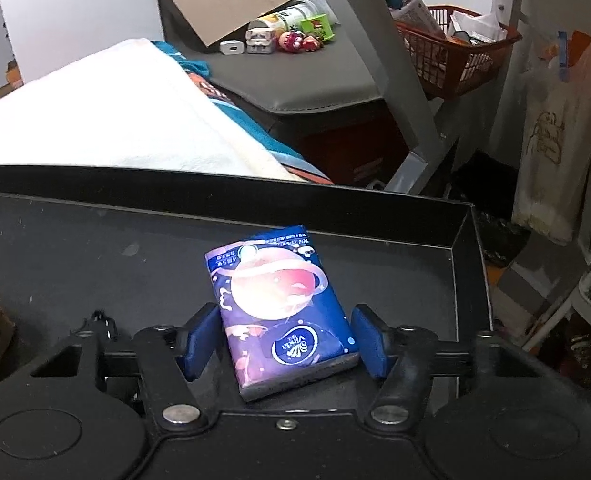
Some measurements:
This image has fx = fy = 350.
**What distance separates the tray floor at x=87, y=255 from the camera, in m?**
Looks like 0.192 m.

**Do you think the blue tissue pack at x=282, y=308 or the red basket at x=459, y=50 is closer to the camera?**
I'd say the blue tissue pack.

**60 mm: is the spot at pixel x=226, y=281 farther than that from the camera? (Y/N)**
Y

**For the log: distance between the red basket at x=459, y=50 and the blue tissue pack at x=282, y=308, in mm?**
338 mm or so.

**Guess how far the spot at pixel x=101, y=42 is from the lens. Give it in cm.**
Roughly 114.4 cm.

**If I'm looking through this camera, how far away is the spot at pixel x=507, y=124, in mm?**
Roughly 523 mm.

